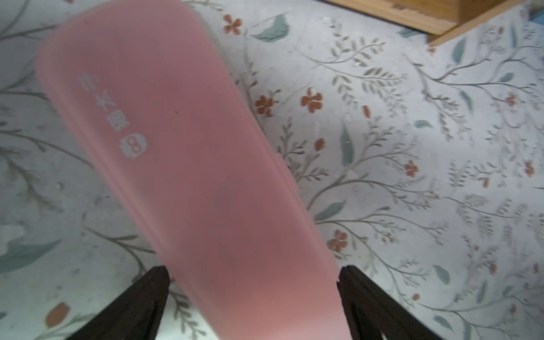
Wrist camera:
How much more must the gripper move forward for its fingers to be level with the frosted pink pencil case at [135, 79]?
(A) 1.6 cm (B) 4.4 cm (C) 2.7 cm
(B) 4.4 cm
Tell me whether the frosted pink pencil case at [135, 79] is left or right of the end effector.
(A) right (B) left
(B) left
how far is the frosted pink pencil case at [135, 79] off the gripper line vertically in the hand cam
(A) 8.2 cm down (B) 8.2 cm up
(B) 8.2 cm up
